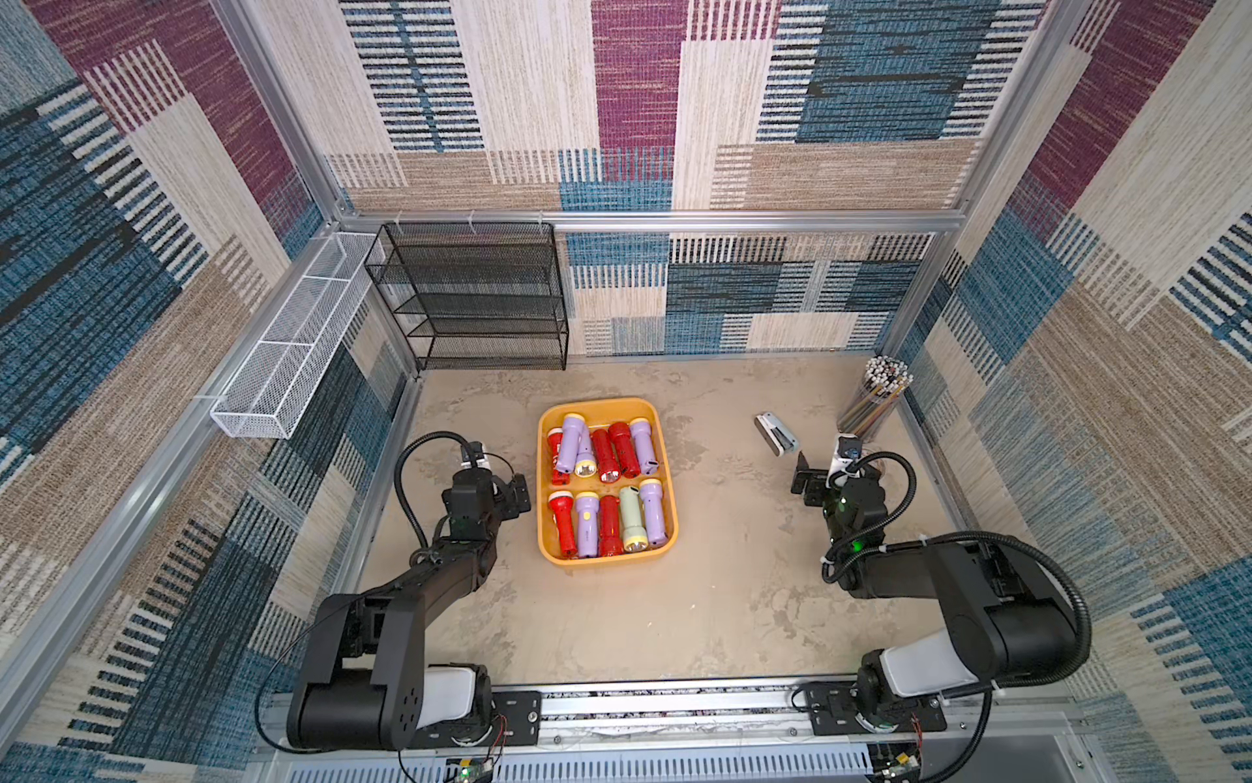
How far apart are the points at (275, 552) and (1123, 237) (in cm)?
130.6
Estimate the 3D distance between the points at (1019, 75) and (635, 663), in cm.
112.1
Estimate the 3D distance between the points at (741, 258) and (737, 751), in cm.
89.4
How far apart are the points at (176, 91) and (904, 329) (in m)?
1.364
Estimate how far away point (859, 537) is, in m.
0.715
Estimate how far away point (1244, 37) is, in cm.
52.3
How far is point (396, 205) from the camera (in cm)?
94.0
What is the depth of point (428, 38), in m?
0.734
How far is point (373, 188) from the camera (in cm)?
91.2
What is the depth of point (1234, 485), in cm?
54.4
